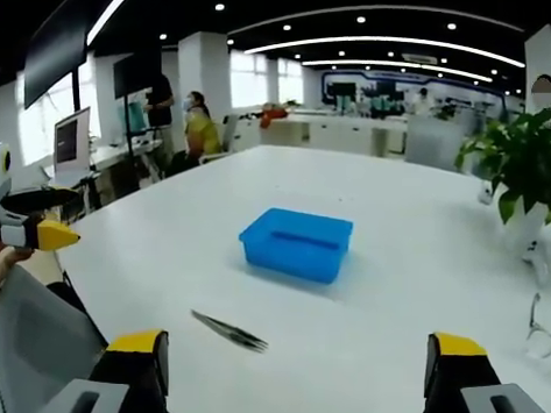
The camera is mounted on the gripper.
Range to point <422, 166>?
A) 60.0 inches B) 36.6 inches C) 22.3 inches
B)

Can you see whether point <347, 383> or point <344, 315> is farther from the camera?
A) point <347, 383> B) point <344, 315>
B)

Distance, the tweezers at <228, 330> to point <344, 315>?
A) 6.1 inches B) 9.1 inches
A)

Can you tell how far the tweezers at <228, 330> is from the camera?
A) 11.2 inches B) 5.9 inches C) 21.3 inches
A)

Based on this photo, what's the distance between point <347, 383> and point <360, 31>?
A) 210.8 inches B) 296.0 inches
A)

